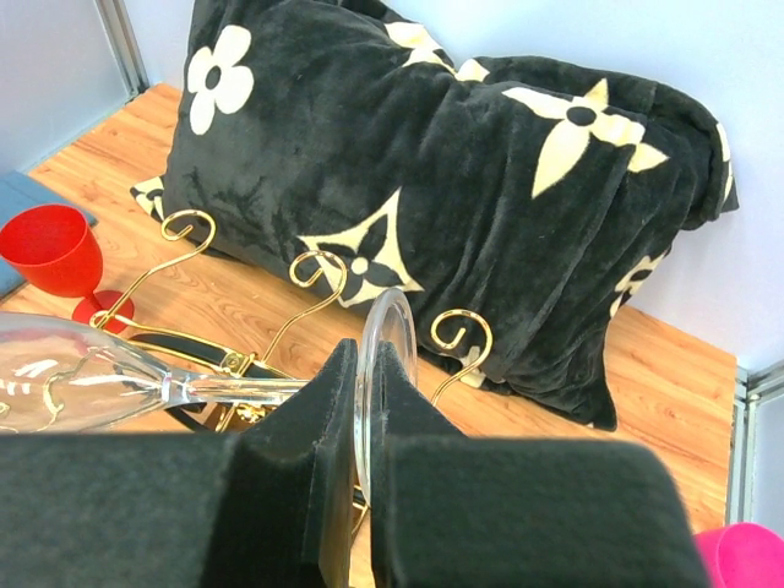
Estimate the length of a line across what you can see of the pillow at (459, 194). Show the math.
Actual size ≈ 56.2 cm
Edges: (182, 95), (656, 266)
Size in pixels = √((656 - 182)² + (266 - 95)²) = 504 px
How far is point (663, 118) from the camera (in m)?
0.49
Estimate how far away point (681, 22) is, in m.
0.47
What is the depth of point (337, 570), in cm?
8.0
